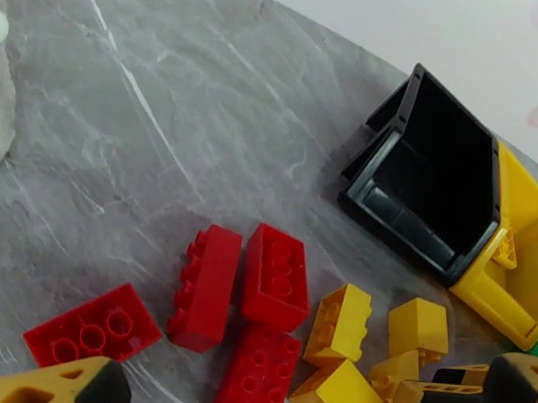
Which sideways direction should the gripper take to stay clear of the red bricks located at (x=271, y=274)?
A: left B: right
B
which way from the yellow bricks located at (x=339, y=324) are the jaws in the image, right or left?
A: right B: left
B
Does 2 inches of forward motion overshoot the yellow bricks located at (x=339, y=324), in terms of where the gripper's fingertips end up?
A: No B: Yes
A
